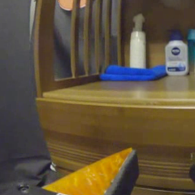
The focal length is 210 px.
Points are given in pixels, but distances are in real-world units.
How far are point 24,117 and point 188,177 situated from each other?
113.0 centimetres

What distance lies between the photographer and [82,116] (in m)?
0.304

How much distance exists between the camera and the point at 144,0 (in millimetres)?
572

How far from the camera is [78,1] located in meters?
0.407

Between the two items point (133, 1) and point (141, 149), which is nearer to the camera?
point (141, 149)

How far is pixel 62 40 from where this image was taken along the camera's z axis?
1.169 m

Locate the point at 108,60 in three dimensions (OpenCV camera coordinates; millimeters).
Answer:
(28, -115, 565)

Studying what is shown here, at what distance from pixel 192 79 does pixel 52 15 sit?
0.331 m

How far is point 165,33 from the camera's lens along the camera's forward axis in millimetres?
562

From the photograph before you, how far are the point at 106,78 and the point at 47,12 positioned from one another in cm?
23.1

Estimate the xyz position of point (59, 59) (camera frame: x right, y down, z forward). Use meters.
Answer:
(-0.235, -0.238, 1.208)

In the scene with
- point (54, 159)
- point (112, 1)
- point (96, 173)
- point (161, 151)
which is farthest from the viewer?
point (112, 1)

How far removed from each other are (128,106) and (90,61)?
29.5cm

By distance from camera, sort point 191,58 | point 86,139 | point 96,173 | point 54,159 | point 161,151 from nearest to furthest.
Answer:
point 96,173, point 161,151, point 86,139, point 54,159, point 191,58

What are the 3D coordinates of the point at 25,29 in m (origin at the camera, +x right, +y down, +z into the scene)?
(-0.475, -0.416, 1.146)

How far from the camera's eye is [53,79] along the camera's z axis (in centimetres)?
37.8

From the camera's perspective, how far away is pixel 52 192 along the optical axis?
0.096 m

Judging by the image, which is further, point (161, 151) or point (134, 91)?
point (134, 91)

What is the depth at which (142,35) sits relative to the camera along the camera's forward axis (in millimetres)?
566

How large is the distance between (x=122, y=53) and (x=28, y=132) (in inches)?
35.26

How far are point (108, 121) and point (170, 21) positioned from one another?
1.432 feet

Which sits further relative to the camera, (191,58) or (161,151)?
(191,58)

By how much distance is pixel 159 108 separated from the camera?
0.239 m
